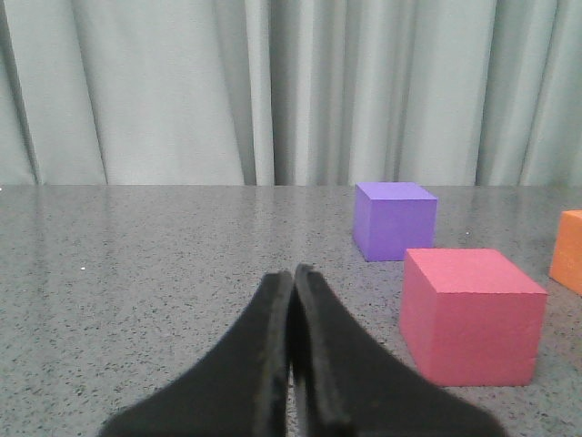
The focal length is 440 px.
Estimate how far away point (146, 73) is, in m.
0.61
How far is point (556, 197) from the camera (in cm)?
63.1
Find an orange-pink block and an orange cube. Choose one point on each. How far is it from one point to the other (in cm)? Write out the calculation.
Orange-pink block: at (471, 311), depth ≈ 23.9 cm
Orange cube: at (566, 263), depth ≈ 36.9 cm
Difference across the image ≈ 13.0 cm
Depth difference = 36.9 - 23.9 = 13.0 cm
Total distance = sqrt(difference across the image^2 + depth difference^2) = sqrt(13.0^2 + 13.0^2) = 18.4 cm
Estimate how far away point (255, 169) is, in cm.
67.0
